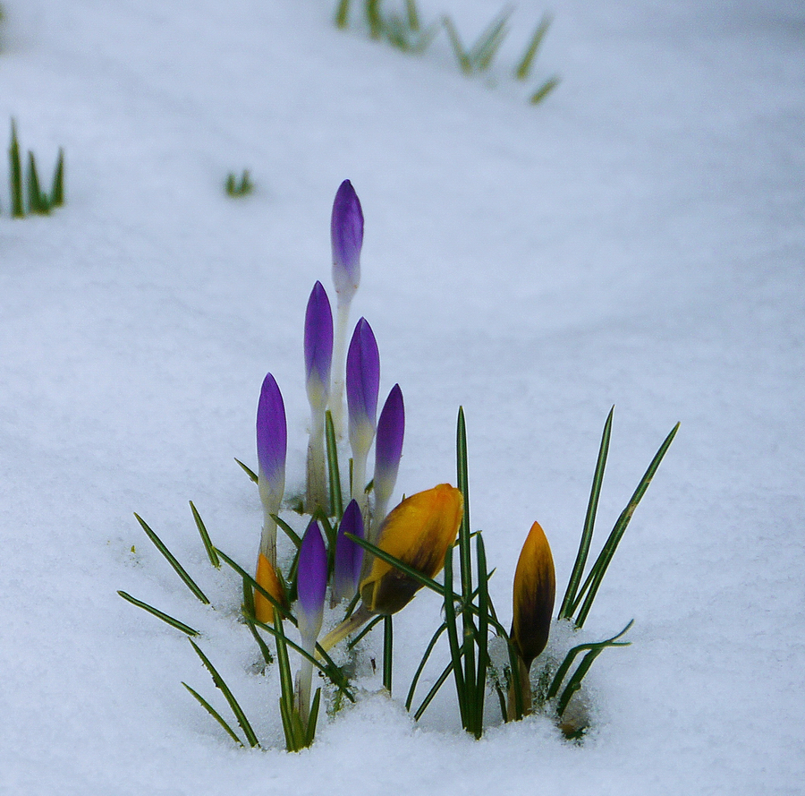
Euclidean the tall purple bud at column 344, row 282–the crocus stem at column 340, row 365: 3.6 centimeters
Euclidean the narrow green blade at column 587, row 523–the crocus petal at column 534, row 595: 3.3 centimeters
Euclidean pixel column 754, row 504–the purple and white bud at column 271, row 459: 14.5 centimeters
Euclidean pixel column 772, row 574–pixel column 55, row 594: 18.8 centimeters
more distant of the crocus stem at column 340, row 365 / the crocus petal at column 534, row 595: the crocus stem
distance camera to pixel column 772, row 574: 33.7 centimeters
